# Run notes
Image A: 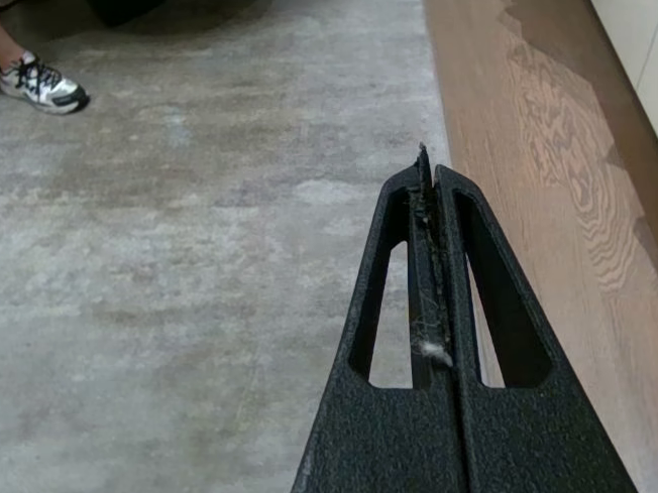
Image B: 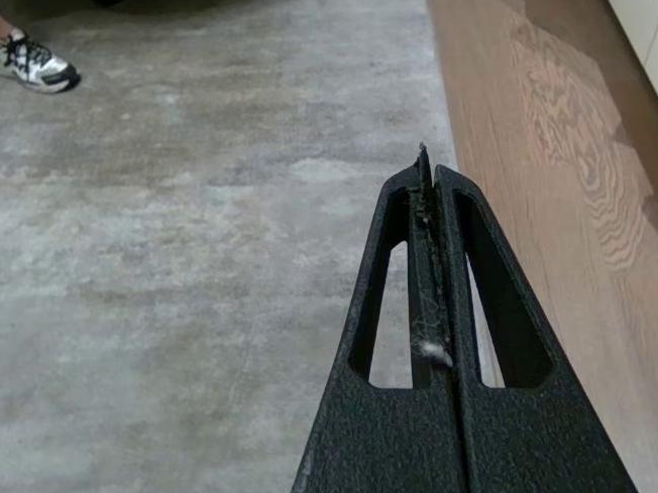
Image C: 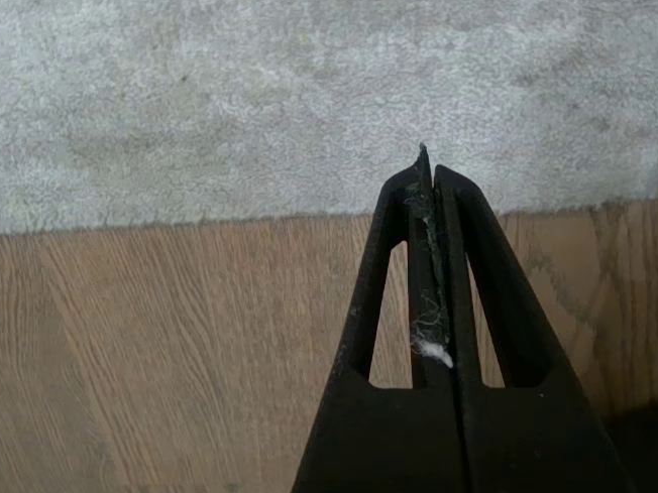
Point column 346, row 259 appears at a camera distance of 52 cm.
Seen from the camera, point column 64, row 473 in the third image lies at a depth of 68 cm.
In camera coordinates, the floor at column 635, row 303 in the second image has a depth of 122 cm.
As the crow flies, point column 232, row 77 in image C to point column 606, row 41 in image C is 25 cm.
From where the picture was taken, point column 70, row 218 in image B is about 148 cm away.
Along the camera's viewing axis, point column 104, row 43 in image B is 190 cm out.
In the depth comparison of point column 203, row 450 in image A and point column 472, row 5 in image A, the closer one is point column 203, row 450 in image A.
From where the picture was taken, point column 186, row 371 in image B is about 122 cm away.
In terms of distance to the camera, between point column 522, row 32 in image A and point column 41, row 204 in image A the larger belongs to point column 522, row 32 in image A.
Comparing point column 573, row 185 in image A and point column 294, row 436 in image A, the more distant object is point column 573, row 185 in image A.
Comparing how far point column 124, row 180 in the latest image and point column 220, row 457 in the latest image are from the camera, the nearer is point column 124, row 180 in the latest image.
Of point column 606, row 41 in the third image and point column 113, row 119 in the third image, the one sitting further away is point column 113, row 119 in the third image.
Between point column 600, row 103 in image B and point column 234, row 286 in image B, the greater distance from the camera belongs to point column 600, row 103 in image B.
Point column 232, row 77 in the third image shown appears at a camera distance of 45 cm.
